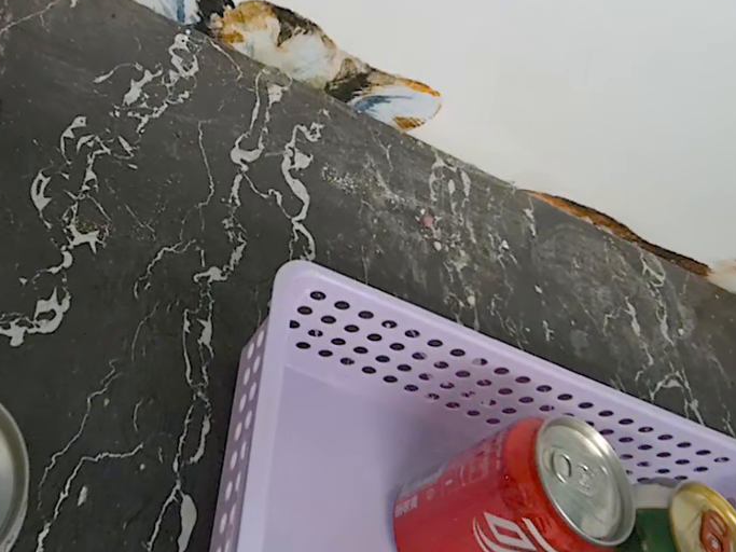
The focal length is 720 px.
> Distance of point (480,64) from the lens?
Estimated at 59.6 cm.
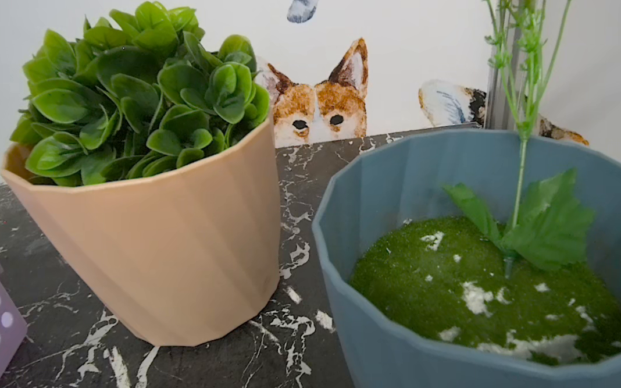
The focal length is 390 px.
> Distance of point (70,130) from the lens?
Estimated at 22.8 cm.
